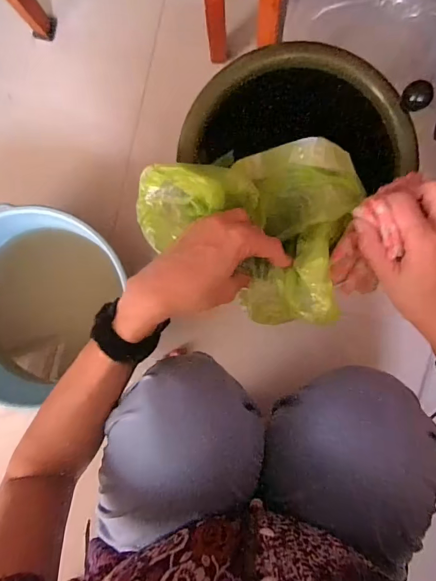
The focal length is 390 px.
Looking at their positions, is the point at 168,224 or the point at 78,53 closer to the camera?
the point at 168,224

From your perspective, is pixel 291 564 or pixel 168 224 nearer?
pixel 291 564

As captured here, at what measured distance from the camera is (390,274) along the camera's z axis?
0.337m

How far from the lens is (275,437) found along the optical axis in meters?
0.378

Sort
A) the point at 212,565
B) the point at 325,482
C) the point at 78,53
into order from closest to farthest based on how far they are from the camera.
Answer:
the point at 212,565 < the point at 325,482 < the point at 78,53

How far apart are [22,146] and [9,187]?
81mm

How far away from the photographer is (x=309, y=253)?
0.354 m

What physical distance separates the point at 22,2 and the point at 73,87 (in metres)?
0.136

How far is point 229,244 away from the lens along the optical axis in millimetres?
305

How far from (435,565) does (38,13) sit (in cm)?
120.7

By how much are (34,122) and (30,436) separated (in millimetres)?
585

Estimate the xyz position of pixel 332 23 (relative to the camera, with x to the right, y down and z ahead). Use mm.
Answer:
(177, -412, 603)

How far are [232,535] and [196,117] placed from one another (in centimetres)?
36.3

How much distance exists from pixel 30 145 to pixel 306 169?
0.549 meters

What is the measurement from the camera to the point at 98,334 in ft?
1.032

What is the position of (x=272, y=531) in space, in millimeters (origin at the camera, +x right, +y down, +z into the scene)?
(44, 195, 317)

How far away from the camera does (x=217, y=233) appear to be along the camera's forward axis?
0.304 metres

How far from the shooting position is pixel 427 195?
328 millimetres

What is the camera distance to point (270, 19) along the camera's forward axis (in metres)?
0.488

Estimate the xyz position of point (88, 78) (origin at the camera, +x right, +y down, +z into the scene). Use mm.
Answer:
(-234, -385, 709)

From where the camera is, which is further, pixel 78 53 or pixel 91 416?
pixel 78 53

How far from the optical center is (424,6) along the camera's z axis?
0.475m

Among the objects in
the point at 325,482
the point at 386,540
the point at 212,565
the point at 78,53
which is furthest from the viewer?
the point at 78,53
